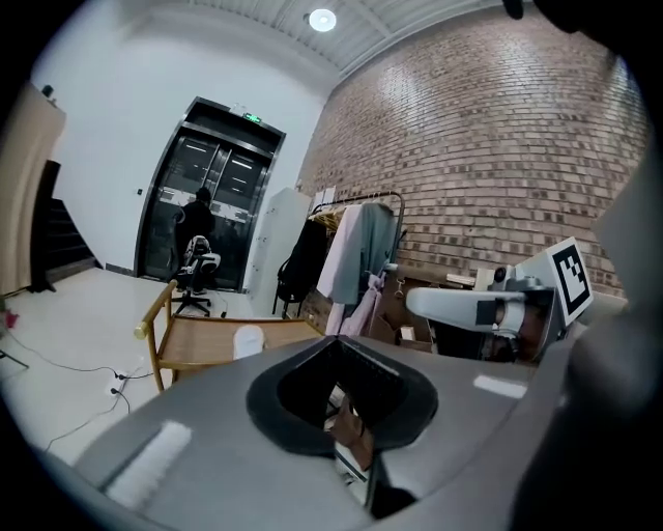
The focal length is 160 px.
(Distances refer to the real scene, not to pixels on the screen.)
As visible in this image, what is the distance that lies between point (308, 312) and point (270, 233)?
1152mm

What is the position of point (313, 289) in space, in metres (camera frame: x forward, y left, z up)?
(1.739, 0.228, -0.300)

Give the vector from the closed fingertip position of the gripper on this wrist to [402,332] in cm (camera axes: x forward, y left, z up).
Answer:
(28.9, -18.6, -14.1)

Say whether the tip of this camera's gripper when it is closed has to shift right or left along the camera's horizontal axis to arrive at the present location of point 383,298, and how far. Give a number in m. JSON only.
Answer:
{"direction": "right", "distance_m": 0.168}

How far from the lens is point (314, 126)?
2866 mm

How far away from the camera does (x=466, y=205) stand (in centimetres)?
70.4

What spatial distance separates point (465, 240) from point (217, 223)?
10.623ft

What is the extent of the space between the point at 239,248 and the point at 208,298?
1058mm

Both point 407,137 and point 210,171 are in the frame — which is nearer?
point 407,137

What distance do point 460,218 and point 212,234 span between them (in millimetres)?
3233

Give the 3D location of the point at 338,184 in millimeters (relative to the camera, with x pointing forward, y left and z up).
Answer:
(1728, -54, 936)

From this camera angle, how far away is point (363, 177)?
141.2 cm

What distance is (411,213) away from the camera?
3.220 ft

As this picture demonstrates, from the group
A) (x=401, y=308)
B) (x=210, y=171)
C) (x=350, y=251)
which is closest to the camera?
(x=401, y=308)

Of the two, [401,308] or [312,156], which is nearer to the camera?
[401,308]

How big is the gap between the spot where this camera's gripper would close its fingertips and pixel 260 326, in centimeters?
66.9

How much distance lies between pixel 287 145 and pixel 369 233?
3093 mm

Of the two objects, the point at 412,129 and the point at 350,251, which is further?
the point at 412,129

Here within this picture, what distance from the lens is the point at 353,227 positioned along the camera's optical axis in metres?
0.730

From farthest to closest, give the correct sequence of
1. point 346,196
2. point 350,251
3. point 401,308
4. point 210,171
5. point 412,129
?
point 210,171 → point 346,196 → point 412,129 → point 350,251 → point 401,308

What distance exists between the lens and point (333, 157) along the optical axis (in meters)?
1.947

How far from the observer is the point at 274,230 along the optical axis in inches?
76.48

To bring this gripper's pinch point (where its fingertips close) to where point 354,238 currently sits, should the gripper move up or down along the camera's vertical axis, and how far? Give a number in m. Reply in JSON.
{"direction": "up", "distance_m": 0.172}

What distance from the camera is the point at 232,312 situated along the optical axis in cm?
187.5

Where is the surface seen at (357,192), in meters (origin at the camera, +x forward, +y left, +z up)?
(1.443, -0.238, 0.695)

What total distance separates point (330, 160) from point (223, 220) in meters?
2.071

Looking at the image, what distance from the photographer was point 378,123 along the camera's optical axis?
4.418 ft
